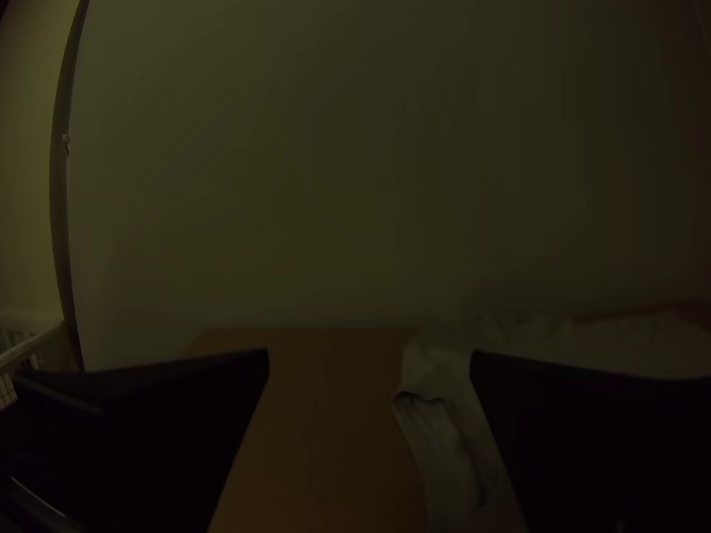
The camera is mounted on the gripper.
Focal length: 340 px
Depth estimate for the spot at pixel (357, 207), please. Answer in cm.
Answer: ~57.2 cm
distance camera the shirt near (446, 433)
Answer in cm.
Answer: ~28.0 cm
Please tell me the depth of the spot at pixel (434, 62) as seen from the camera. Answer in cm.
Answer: ~52.3 cm
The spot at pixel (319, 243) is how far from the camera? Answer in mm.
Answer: ~582 mm
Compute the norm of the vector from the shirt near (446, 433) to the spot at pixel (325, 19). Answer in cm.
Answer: ~66.3 cm
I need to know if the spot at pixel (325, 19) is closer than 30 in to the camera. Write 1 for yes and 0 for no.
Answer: 1
